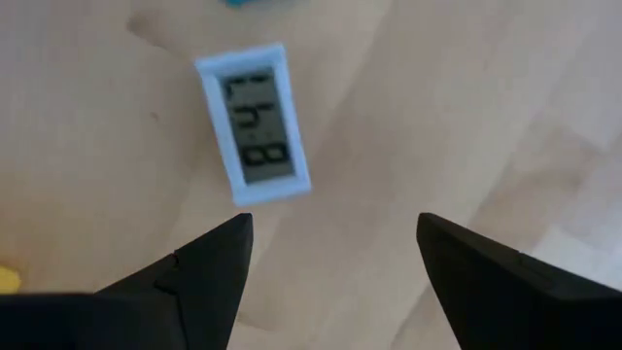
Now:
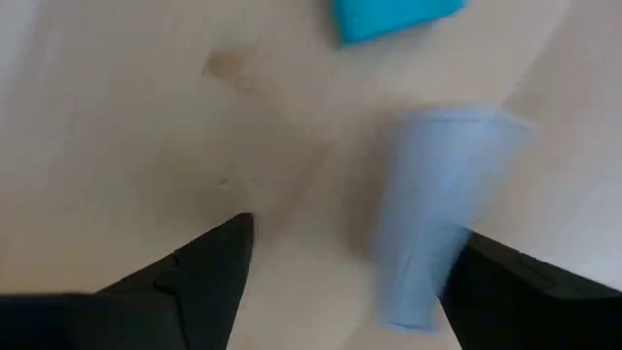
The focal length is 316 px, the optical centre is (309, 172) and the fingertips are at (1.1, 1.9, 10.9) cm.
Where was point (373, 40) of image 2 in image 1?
[253, 2]
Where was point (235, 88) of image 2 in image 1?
[152, 44]
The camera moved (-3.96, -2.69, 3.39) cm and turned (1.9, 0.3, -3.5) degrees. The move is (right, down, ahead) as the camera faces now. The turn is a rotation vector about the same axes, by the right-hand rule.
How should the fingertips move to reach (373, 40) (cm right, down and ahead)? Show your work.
Same point in image 1: (253, 2)
Lens distortion: small
Without the rotation = (253, 2) rotated by (-1.9, -0.3, 3.5) degrees = (262, 12)
Shift in x = 262 − 373 = -111 px
Pixels from centre = 262 − 309 = -47 px
Depth = (focal length × move right − pixels from centre × move ahead) / shift = (316 × (-3.96) − (-47) × 3.39) / (-111) = (-1251.36 − (-159.33)) / (-111) = -1092.03 / (-111) = 9.8 cm
Right of the camera = (x − centre x) × depth / focal length = (373 − 309) × 9.8 / 316 = 2.0 cm
Down from the camera = (y − centre y) × depth / focal length = (40 − 172) × 9.8 / 316 = -4.1 cm
From the fingertips = (right, down, depth) − fingertips = (2.0, -4.1, 9.8) − (1.1, 1.9, 10.9) = (0.9, -6.0, -1.1) cm
Between the fingers? no
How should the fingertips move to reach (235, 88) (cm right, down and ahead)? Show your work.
Same point in image 1: (152, 44)
Lens distortion: small
Without the rotation = (152, 44) rotated by (-1.9, -0.3, 3.5) degrees = (160, 46)
Shift in x = 160 − 235 = -75 px
Pixels from centre = 160 − 309 = -149 px
Depth = (focal length × move right − pixels from centre × move ahead) / shift = (316 × (-3.96) − (-149) × 3.39) / (-75) = (-1251.36 − (-505.11)) / (-75) = -746.25 / (-75) = 9.9 cm
Right of the camera = (x − centre x) × depth / focal length = (235 − 309) × 9.9 / 316 = -2.3 cm
Down from the camera = (y − centre y) × depth / focal length = (88 − 172) × 9.9 / 316 = -2.6 cm
From the fingertips = (right, down, depth) − fingertips = (-2.3, -2.6, 9.9) − (1.1, 1.9, 10.9) = (-3.4, -4.5, -1.0) cm
Between the fingers? no
